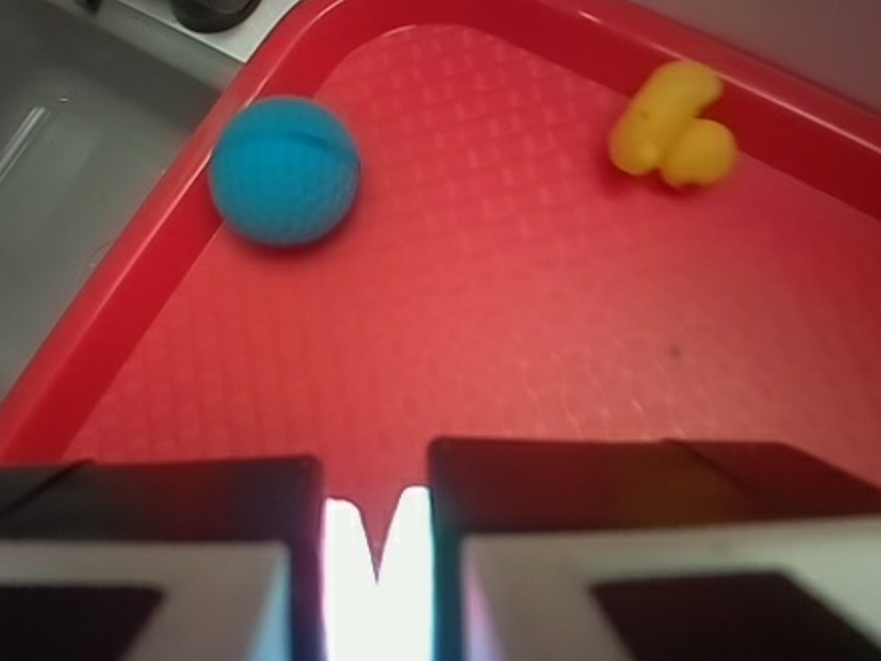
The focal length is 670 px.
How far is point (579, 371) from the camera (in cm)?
17.4
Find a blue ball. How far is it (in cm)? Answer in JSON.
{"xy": [287, 160], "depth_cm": 17.2}
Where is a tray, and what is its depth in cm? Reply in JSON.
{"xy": [823, 303], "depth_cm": 16.7}
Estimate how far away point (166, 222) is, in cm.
19.7
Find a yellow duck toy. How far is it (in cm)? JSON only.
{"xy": [658, 136], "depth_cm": 16.5}
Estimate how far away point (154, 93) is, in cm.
25.9
